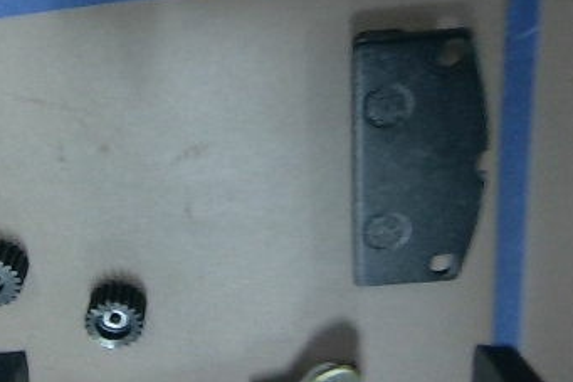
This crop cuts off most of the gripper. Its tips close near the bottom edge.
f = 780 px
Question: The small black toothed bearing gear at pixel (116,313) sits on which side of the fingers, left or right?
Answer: left

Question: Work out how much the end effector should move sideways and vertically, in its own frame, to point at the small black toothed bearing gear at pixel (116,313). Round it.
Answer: left by 4 centimetres, then down by 4 centimetres

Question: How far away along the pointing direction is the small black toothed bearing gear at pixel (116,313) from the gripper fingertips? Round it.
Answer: 11 centimetres

